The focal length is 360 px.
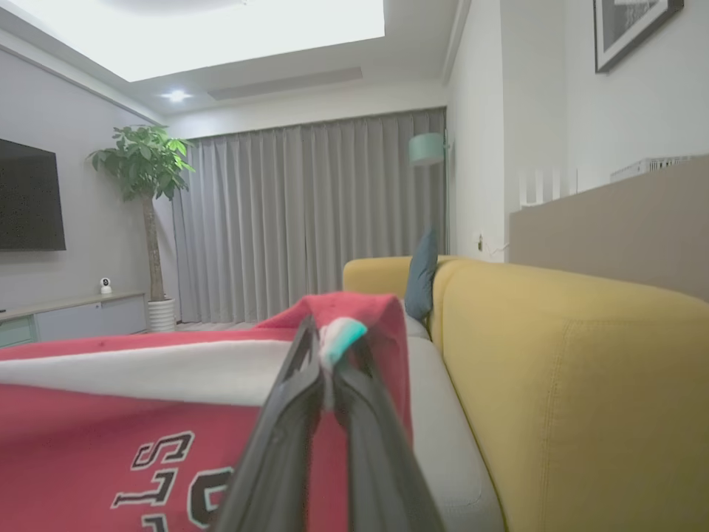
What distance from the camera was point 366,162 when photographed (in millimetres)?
3897

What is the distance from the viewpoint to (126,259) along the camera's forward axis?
3.33 meters

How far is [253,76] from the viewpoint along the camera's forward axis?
3.53 metres

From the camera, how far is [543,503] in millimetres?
525

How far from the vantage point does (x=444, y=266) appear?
188.8 cm

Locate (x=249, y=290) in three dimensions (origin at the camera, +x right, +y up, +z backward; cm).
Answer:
(-120.6, -28.4, -406.3)

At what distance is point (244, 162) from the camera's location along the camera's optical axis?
13.180 feet

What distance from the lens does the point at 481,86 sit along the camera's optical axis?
7.321ft

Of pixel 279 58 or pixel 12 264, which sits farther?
pixel 279 58

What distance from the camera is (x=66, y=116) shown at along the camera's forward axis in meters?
2.77

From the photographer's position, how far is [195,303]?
4.14 m

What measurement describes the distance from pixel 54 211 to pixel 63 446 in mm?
3225

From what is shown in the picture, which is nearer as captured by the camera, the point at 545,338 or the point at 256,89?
the point at 545,338

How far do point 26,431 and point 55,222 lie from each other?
10.554 ft

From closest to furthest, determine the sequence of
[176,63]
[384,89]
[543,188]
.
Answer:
[543,188], [176,63], [384,89]

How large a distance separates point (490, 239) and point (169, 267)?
336.1 cm

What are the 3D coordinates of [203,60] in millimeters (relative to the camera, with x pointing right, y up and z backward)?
(-1152, 1560, -2780)

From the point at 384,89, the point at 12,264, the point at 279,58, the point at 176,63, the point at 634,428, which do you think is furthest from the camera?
the point at 384,89

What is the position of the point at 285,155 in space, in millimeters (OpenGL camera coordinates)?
(-752, 1185, -3972)

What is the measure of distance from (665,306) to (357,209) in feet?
11.47

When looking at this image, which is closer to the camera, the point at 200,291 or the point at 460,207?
the point at 460,207

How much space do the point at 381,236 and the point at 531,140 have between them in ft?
7.24

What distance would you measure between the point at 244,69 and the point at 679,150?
10.985 feet
